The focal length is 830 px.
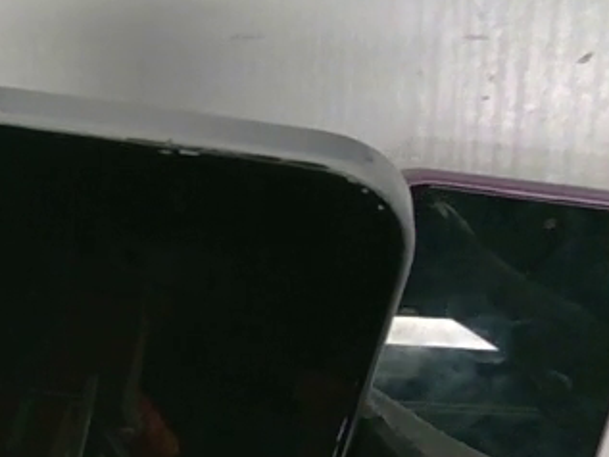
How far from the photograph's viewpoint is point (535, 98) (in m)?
0.24

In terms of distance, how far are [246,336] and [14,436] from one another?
4.3cm

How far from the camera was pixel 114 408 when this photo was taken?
0.12 meters

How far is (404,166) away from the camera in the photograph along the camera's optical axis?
0.24 m

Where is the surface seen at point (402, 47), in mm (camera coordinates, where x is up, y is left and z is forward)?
(48, -24, 233)

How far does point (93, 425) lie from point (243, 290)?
0.04 m

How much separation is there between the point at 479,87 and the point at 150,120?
15.1 cm

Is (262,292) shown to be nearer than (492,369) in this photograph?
Yes

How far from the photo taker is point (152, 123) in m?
0.10

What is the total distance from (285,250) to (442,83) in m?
0.14

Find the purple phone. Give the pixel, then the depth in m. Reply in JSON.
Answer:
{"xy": [525, 313], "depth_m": 0.242}

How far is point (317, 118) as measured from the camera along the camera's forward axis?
9.36 inches

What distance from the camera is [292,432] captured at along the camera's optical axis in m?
0.12

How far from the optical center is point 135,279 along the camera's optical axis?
10.6cm

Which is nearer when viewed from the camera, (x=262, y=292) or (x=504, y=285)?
(x=262, y=292)

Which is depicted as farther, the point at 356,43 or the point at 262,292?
the point at 356,43

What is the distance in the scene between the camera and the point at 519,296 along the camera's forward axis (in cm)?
24.1

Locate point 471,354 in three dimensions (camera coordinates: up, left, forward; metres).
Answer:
(-0.036, -0.045, 0.245)
